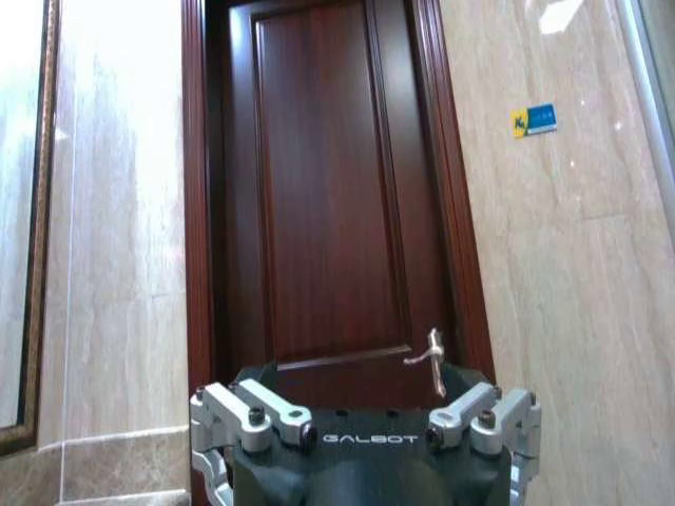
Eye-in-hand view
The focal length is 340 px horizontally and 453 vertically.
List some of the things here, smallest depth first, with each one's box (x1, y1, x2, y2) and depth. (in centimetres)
- metal door handle: [404, 328, 446, 397], 100.0 cm
- blue and yellow sign: [512, 103, 557, 138], 100.7 cm
- dark brown wooden door: [210, 0, 455, 408], 110.4 cm
- framed mirror: [0, 0, 59, 454], 120.0 cm

